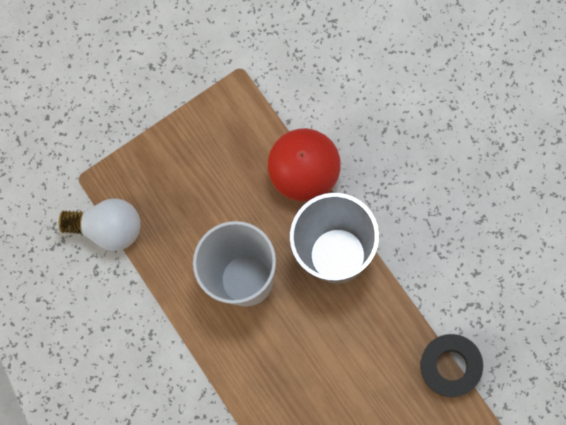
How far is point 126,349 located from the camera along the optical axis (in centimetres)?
119.0

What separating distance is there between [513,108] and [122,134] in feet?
1.46

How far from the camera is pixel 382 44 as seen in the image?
1.25 metres

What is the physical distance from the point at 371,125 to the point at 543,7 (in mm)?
241

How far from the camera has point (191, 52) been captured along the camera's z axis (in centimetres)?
126.3

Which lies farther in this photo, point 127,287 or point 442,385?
point 127,287

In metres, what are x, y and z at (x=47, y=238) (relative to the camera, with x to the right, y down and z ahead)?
(-0.266, 0.029, 1.227)

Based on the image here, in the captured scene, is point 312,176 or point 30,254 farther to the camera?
point 30,254

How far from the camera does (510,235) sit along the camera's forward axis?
46.56 inches

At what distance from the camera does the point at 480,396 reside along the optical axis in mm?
1144

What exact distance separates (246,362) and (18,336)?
10.14 inches

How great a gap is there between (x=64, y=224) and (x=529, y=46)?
558 mm

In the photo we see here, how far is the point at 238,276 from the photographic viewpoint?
1191 mm

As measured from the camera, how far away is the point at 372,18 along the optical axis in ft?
4.11

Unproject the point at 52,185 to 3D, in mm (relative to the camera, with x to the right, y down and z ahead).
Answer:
(-264, -30, 1240)

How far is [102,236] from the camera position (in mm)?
1168

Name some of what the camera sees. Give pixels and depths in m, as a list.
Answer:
- bulb [104,224]: 1.164 m
